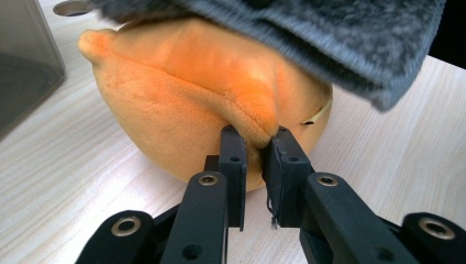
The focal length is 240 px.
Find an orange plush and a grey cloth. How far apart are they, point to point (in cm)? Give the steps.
Orange plush: pixel (189, 79), depth ~ 9.5 cm
Grey cloth: pixel (358, 42), depth ~ 9.6 cm
Difference in the image plane ~ 7.0 cm
Depth difference = 9.6 - 9.5 = 0.1 cm
Distance = sqrt(difference in the image plane**2 + depth difference**2) = sqrt(7.0**2 + 0.1**2) = 7.0 cm
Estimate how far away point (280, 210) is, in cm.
8.0
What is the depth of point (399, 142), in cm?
21.0
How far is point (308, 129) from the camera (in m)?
0.125
